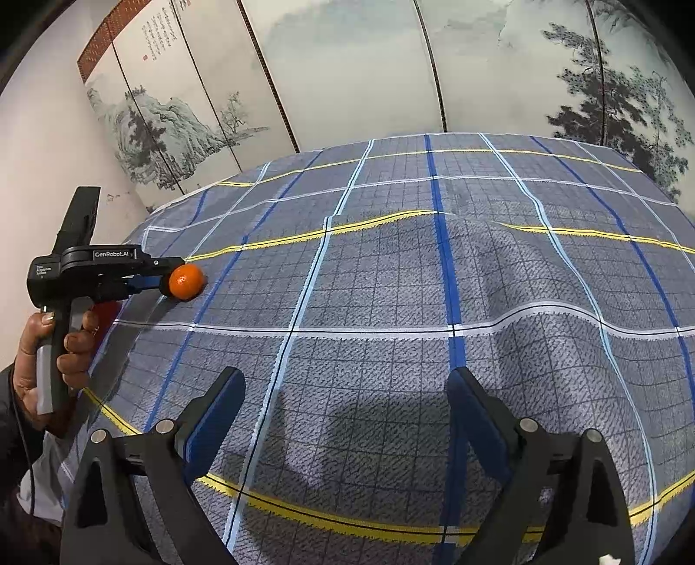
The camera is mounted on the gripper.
what depth is the orange fruit near (186,282) at
(in centimeters) It's 22.7 centimetres away.
Estimate, in the real 3D scene, the distance from the orange fruit near (186,282) to the cloth near (435,282). (in centimeters) It's about 22.2 centimetres.
The cloth near (435,282) is it farther from camera than the painted folding screen near (347,69)? no
How far off is the spot at (415,515) from whoever took this picture (centimeters)? About 8.3 centimetres.
Distance of the spot at (550,234) from camera < 7 centimetres? no
Find the distance between the spot at (455,206) and the camera. (in centimeters) Estimated at 22.7 centimetres.
